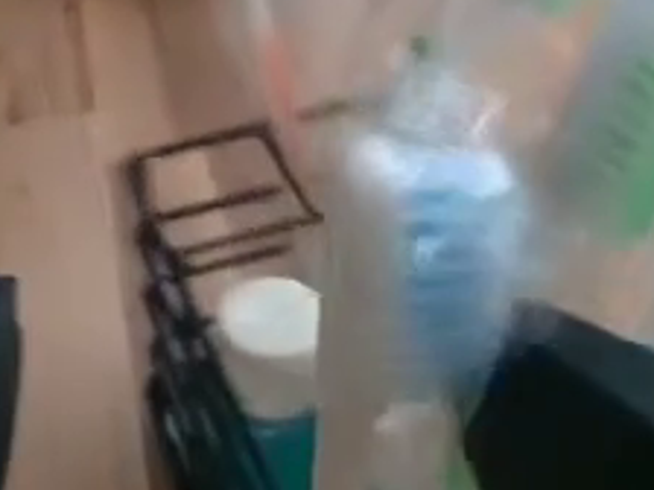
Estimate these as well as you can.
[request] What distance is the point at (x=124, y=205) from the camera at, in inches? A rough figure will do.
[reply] 15 in
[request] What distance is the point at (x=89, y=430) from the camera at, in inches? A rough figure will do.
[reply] 12 in
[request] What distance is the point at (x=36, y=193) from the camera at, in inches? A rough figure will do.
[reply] 15 in
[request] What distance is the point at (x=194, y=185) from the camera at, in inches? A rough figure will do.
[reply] 15 in
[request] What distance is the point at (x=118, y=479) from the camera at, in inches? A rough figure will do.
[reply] 11 in
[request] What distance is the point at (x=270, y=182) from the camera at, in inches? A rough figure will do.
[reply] 15 in
